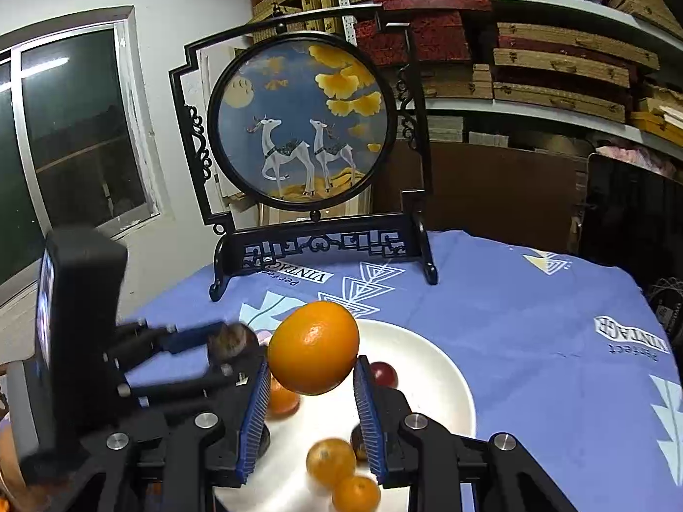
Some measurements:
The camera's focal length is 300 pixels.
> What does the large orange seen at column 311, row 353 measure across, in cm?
Something like 3.8 cm.
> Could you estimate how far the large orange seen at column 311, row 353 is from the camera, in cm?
10.7 cm or so.
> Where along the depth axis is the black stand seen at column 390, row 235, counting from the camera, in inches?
20.2 in.
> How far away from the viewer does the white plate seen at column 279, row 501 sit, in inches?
It's 8.1 in away.
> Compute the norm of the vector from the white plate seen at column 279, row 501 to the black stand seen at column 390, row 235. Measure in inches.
Around 17.4 in, point to point.
